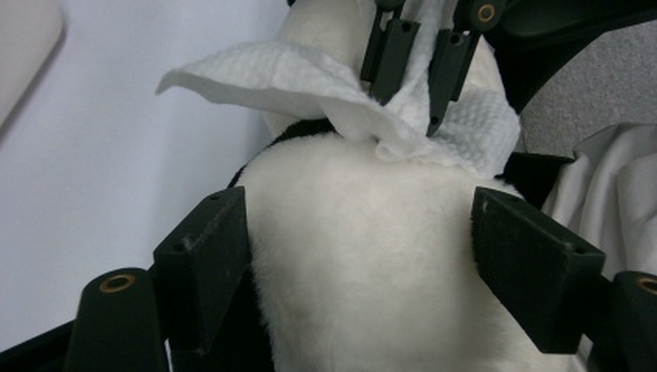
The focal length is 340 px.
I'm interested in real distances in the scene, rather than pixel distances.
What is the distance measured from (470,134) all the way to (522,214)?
53mm

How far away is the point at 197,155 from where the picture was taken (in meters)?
0.235

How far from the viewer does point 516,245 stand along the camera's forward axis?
0.248 feet

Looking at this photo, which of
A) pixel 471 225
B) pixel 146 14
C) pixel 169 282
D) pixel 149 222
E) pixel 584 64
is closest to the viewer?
pixel 169 282

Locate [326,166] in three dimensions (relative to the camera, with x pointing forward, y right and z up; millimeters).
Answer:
(118, -1, 7)

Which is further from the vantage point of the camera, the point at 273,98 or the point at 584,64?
the point at 584,64

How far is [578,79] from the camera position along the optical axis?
3.557ft

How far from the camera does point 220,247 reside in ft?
0.253

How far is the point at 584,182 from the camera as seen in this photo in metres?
0.316

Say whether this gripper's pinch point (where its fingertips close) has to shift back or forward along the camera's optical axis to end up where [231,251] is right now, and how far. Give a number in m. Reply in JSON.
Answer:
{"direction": "back", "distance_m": 0.030}

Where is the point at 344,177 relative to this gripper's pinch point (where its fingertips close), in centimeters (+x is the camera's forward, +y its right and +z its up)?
(0.2, -0.4, 1.0)

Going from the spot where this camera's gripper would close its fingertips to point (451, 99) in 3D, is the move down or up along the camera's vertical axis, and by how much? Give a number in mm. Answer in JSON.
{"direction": "up", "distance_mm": 38}

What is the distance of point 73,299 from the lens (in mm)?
203

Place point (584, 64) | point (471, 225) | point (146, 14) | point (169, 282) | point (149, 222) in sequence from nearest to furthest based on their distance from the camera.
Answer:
point (169, 282) → point (471, 225) → point (149, 222) → point (146, 14) → point (584, 64)

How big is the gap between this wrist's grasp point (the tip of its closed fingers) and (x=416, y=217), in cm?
2.0

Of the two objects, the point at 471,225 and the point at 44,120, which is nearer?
the point at 471,225

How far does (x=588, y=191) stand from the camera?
12.15 inches

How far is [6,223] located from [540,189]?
1.477 feet

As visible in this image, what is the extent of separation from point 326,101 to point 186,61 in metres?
0.196

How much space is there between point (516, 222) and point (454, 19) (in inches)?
2.80

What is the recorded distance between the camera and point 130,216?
22.0 cm

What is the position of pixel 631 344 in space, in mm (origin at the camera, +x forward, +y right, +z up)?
(54, 49, -25)

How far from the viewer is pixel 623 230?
25.3 cm

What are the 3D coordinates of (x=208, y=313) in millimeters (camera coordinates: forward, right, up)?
(69, -25, -26)

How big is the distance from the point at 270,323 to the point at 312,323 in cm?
1.7

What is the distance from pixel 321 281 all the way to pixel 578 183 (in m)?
0.319
